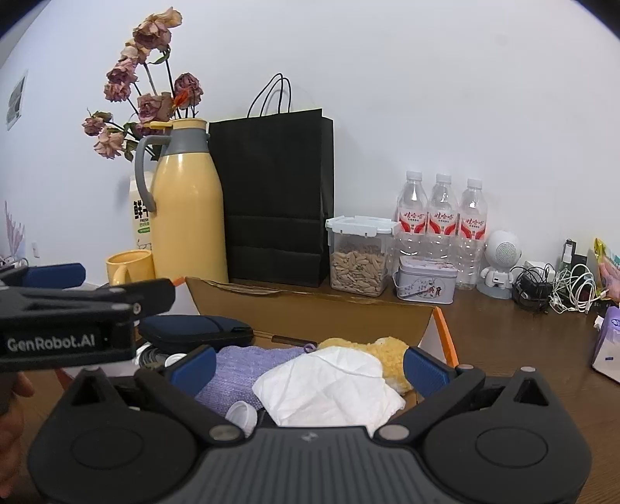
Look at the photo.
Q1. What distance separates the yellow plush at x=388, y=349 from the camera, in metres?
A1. About 0.245 metres

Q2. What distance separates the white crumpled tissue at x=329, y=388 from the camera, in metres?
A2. About 0.180 metres

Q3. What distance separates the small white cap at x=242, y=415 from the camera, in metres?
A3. About 0.189 metres

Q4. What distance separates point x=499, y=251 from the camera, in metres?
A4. About 0.479 metres

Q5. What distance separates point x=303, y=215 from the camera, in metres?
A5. About 0.510 metres

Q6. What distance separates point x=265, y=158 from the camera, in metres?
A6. About 0.502 metres

